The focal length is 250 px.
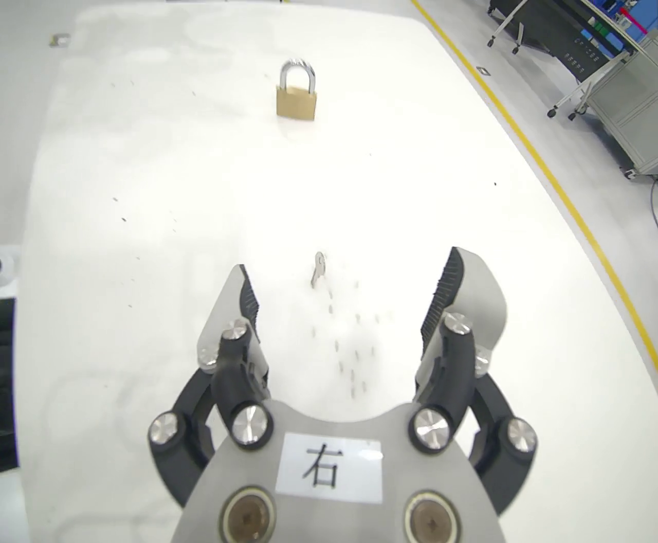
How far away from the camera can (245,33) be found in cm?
34.7

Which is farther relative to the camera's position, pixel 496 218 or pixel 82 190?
pixel 496 218

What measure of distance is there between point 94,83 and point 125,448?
38.6 cm

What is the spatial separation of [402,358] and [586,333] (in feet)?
0.752

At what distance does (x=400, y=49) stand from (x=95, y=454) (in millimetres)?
625

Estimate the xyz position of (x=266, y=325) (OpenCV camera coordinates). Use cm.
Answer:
(-5.5, 5.5, 19.5)

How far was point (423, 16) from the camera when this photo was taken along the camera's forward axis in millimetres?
2391

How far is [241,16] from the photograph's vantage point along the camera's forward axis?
363 mm

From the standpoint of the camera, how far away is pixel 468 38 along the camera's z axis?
239.7 cm

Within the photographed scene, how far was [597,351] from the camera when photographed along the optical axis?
25.3 centimetres

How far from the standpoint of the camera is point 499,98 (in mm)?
2001

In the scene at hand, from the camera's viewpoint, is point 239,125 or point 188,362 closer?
point 188,362

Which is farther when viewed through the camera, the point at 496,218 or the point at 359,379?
the point at 496,218

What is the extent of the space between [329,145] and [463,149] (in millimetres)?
192

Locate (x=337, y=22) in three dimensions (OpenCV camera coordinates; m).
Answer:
(0.003, -0.403, 0.407)

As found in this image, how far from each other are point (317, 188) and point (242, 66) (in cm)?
21.7

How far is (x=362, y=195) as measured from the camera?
0.269 metres

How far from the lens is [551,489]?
18.6 centimetres

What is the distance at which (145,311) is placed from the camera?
0.181m

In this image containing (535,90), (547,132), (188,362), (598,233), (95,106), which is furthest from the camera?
(535,90)

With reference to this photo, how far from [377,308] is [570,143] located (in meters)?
2.823

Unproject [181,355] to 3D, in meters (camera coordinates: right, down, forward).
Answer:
(-0.114, 0.074, 0.175)

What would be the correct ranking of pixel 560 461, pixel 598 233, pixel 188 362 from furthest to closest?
pixel 598 233
pixel 560 461
pixel 188 362
